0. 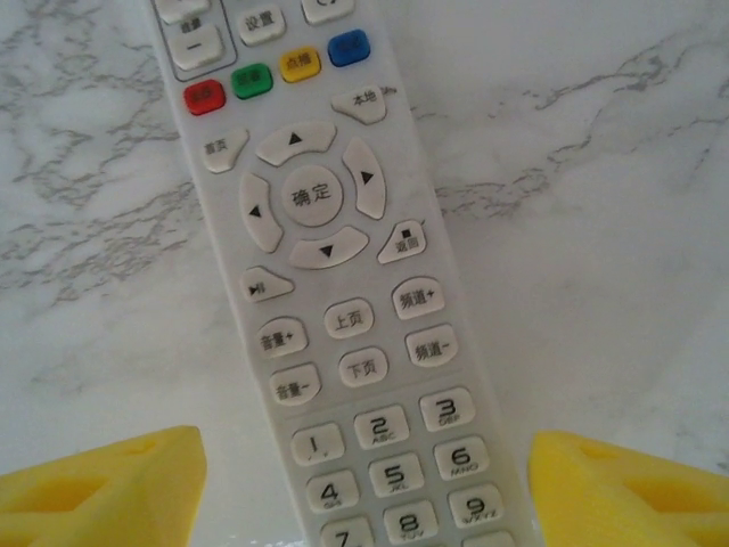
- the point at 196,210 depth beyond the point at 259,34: 0.9 inches
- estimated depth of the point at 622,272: 4.3 inches
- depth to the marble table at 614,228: 4.3 inches
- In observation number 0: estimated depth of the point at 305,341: 3.7 inches
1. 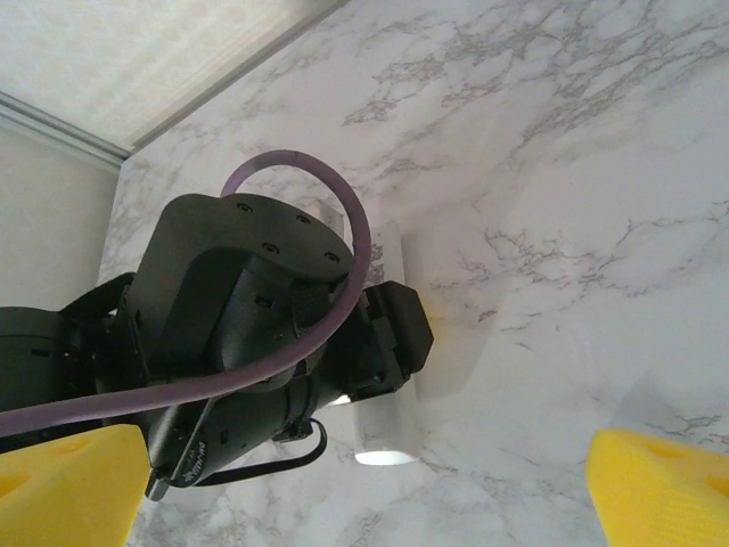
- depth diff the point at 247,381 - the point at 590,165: -5.6 inches
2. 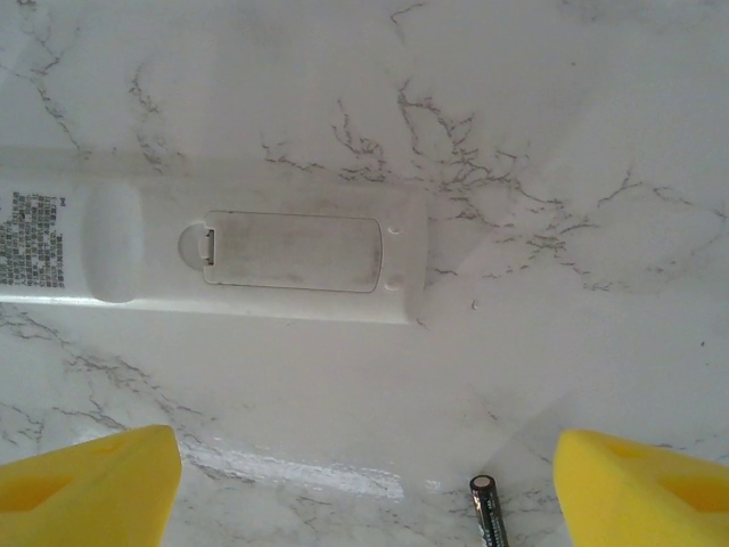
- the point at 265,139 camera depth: 6.7 inches
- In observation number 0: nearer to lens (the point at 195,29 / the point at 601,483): the point at 601,483
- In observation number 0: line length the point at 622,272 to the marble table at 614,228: 0.4 inches
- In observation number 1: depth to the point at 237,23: 23.0 inches
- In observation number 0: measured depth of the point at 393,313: 3.7 inches
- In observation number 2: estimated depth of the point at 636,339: 7.0 inches
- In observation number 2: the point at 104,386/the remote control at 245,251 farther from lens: the point at 104,386
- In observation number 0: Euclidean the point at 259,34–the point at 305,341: 2.5 inches
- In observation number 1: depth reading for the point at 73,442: 3.2 inches
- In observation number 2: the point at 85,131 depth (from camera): 6.7 inches
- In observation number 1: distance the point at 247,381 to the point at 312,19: 21.3 inches
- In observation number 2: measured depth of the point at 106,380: 7.0 inches
